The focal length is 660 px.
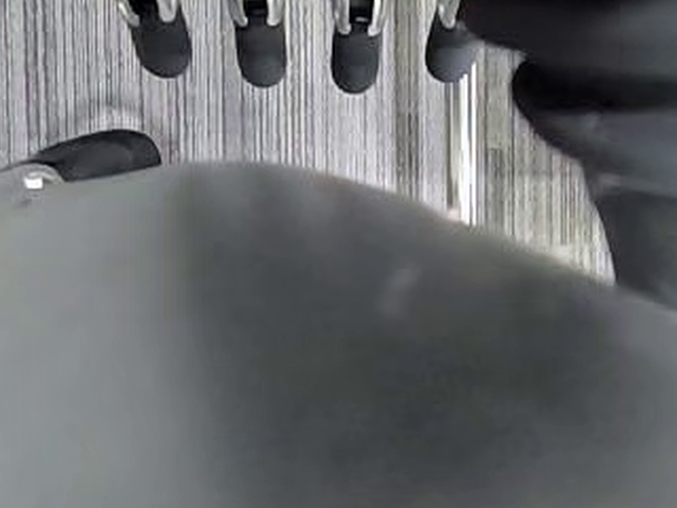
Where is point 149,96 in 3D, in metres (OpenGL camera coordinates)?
(-0.176, 0.147, -0.611)

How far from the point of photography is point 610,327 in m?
0.12

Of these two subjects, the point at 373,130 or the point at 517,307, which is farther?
the point at 373,130

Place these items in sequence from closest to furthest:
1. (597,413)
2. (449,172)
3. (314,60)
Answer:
(597,413), (314,60), (449,172)

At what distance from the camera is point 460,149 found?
2.459 ft

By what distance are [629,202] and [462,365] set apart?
0.05 metres

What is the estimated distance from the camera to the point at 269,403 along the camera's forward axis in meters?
0.11

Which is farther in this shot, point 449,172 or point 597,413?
point 449,172

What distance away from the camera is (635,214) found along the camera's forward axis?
7.7 cm

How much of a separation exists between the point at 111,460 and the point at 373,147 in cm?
62.1

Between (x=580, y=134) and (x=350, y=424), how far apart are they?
58mm

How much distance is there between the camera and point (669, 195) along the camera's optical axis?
6.9 centimetres

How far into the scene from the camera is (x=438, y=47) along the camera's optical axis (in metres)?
0.17

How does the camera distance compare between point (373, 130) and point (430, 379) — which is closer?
point (430, 379)

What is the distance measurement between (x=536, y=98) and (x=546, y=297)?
5.8 centimetres

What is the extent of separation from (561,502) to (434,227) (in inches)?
3.10

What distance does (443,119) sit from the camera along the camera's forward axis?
2.420 feet

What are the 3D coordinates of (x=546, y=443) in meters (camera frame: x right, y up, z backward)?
(0.030, -0.027, -0.097)

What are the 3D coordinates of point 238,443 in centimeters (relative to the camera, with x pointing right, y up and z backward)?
(-1.6, -2.9, -10.7)

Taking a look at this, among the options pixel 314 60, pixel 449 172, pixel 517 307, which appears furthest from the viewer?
pixel 449 172

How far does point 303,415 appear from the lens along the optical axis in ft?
0.36

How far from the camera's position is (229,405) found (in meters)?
0.11

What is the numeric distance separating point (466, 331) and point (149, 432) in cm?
5.7
